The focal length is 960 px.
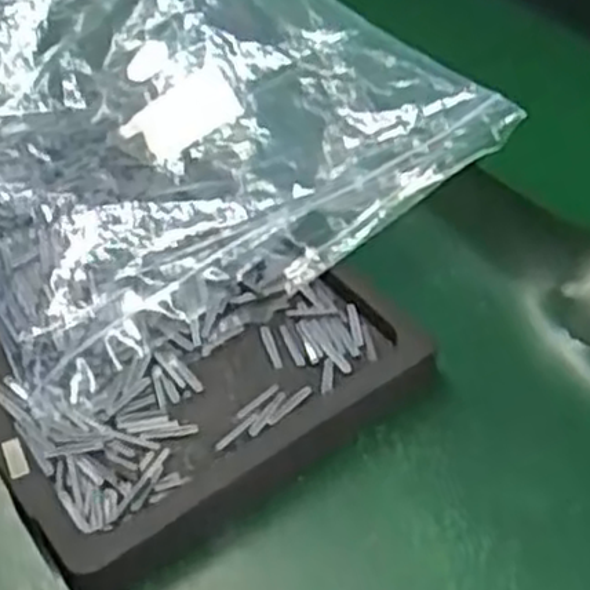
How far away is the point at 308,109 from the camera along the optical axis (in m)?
0.436

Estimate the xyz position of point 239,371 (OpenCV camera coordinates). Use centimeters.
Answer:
(-2.2, 2.9, 36.8)

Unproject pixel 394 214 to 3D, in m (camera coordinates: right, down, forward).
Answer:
(0.040, -0.033, 0.391)

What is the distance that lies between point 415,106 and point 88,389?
0.183 meters

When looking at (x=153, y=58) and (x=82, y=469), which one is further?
(x=153, y=58)

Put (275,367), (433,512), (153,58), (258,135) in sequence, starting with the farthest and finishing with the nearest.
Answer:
(153,58)
(258,135)
(275,367)
(433,512)

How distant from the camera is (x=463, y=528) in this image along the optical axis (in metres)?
0.329

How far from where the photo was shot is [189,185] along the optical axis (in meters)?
0.409

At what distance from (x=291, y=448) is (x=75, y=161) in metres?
0.183

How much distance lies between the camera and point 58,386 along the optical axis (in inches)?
14.10

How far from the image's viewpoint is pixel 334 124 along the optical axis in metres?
0.427

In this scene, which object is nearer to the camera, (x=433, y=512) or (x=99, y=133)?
(x=433, y=512)

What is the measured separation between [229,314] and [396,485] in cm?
9.4

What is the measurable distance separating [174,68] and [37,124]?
0.245 ft

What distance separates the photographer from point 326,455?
0.347 m

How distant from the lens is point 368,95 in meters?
0.434

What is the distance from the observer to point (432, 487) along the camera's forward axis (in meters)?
0.341

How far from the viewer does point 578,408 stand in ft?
1.171

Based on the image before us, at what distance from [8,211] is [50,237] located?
2.9 cm

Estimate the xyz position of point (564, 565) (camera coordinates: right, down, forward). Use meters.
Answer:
(0.087, 0.087, 0.322)

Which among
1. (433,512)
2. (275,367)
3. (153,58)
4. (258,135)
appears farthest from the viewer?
(153,58)

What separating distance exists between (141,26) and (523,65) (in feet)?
0.701

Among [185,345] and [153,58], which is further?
[153,58]
